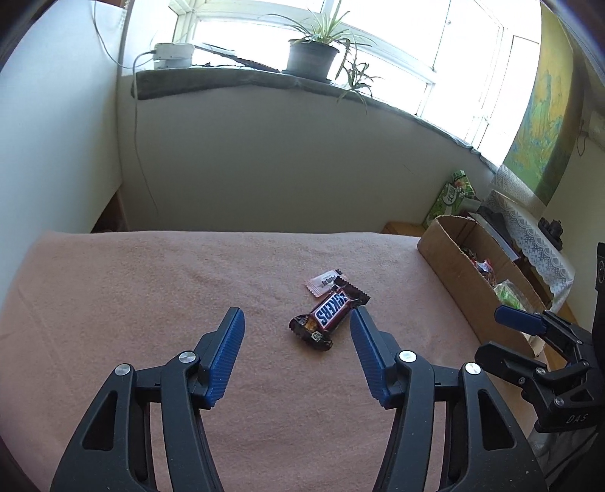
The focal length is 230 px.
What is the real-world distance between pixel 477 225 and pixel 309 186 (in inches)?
19.24

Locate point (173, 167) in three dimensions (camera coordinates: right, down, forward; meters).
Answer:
(-0.334, -0.227, 0.532)

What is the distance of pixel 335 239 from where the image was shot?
0.31m

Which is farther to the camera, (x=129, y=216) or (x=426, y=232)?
(x=129, y=216)

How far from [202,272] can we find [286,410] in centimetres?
15.0

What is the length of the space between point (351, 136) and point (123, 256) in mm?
634

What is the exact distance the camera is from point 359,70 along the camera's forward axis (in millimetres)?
379

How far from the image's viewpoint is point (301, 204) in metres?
0.73

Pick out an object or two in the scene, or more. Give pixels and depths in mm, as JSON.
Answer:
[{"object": "small white candy wrapper", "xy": [323, 282], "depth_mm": 241}, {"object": "cardboard box", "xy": [450, 261], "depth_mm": 270}]

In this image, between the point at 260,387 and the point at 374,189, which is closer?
the point at 260,387

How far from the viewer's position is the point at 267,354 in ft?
0.58

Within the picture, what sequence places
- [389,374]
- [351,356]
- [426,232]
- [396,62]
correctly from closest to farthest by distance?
[389,374] < [351,356] < [426,232] < [396,62]

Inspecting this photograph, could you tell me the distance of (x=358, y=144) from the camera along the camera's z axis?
0.63 meters

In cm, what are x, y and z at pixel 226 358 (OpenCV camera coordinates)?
(-2.9, 4.3, 8.4)

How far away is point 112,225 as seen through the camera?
554 mm

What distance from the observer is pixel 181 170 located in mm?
546

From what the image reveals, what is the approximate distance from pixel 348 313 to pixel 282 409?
105 mm

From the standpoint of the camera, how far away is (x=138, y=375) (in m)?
0.06
